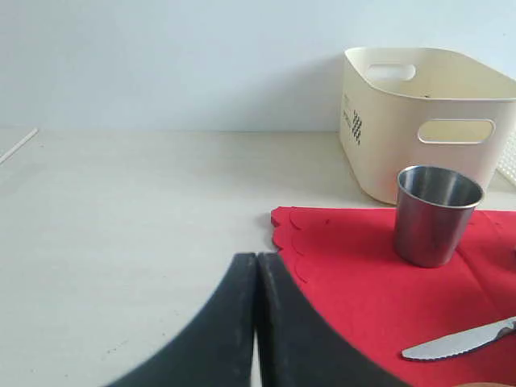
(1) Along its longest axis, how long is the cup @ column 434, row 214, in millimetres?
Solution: 102 millimetres
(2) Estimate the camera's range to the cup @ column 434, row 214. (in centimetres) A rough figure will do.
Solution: 36 centimetres
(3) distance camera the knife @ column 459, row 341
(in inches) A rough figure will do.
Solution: 12 inches
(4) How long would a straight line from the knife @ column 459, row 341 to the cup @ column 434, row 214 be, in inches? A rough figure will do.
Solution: 4 inches
